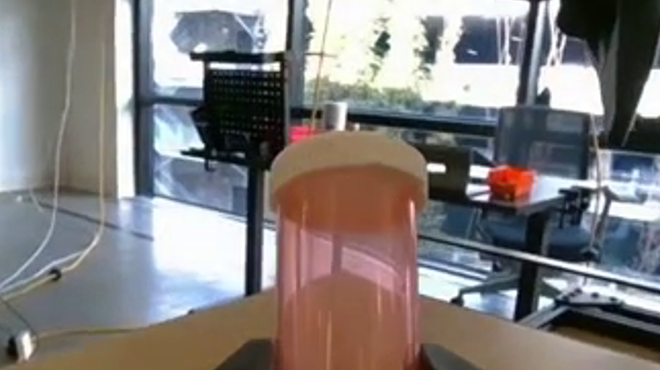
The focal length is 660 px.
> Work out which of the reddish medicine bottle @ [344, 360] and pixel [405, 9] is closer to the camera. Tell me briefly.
Going with the reddish medicine bottle @ [344, 360].
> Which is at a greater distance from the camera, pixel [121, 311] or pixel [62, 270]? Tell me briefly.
I'd go with pixel [62, 270].
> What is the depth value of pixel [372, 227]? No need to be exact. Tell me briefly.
0.1 m or so.
